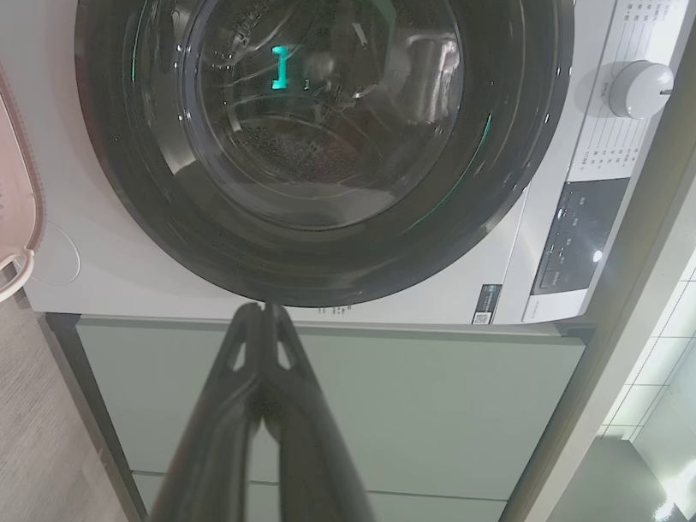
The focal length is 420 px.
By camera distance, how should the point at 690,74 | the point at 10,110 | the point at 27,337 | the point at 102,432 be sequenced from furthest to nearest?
the point at 102,432 > the point at 27,337 > the point at 690,74 > the point at 10,110

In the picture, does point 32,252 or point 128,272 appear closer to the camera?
point 32,252

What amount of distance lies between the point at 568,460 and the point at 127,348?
0.797 metres

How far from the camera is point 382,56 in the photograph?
489 millimetres

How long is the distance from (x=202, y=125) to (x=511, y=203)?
0.371 meters

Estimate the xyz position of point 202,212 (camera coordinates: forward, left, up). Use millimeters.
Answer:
(498, 178, 61)

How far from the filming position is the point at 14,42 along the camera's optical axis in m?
0.424

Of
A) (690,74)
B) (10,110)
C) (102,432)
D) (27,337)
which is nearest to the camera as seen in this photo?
(10,110)

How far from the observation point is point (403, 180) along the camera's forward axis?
1.713 ft

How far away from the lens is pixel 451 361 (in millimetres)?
685

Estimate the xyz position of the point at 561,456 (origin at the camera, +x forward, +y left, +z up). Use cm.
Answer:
(75.4, -36.6, -33.9)

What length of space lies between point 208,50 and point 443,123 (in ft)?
0.914

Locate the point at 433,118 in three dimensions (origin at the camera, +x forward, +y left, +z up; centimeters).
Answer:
(49.9, -9.2, 15.8)

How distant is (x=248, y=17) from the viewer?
1.545ft

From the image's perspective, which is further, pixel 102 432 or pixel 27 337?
pixel 102 432

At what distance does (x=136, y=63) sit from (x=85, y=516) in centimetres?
92.1

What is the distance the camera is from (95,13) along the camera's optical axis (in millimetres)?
390

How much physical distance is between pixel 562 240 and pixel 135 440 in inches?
32.99

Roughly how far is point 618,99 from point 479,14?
0.612 feet

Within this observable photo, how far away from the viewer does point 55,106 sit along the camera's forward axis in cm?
45.8

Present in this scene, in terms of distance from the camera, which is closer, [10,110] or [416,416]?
[10,110]

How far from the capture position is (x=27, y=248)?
445 mm

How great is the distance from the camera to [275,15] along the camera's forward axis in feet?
1.555
